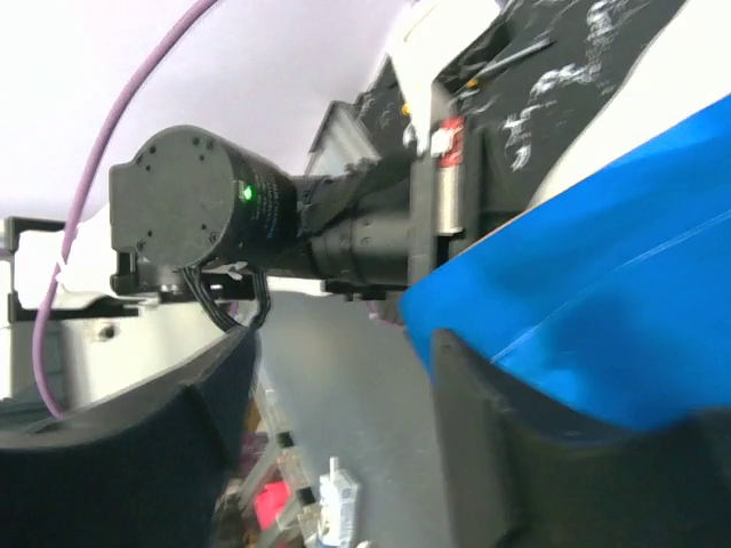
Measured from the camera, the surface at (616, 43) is 437mm away.
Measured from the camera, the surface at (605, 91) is 444mm away.
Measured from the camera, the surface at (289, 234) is 240mm away.
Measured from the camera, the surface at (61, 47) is 564mm away.
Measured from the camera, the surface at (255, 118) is 745mm away.
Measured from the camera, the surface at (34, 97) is 590mm away.
